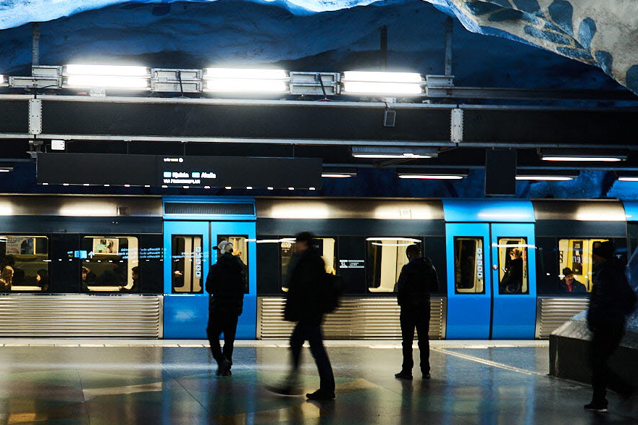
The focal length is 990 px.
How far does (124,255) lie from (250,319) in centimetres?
260

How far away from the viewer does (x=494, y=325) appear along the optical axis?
62.5 ft

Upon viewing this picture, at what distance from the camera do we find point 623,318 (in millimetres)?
9284

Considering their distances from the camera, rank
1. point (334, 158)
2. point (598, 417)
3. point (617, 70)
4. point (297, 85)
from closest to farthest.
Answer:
point (598, 417) → point (617, 70) → point (297, 85) → point (334, 158)

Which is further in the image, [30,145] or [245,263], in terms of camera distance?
[245,263]

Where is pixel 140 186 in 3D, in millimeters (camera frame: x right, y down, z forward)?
(-2944, -438, 16196)

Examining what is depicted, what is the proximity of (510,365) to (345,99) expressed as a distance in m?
4.25

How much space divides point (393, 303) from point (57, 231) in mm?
6407

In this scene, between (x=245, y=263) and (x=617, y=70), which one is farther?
(x=245, y=263)

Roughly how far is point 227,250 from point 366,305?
679cm

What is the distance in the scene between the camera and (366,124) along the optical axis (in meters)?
13.3

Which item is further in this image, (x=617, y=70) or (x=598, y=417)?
(x=617, y=70)

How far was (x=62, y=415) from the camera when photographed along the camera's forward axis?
8.16m

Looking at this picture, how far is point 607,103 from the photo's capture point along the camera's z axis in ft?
46.0

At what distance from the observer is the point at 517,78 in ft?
59.0

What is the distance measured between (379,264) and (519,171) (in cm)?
297

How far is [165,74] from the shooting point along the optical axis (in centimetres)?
1289

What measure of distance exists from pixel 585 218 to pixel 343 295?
466cm

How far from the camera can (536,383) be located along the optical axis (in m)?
11.6

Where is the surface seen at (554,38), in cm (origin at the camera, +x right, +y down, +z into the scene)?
(249, -186, 1148)

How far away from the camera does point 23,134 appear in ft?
39.6

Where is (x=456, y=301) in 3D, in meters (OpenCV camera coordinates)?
(2.49, 1.68, 18.91)

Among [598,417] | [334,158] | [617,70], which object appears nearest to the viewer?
[598,417]
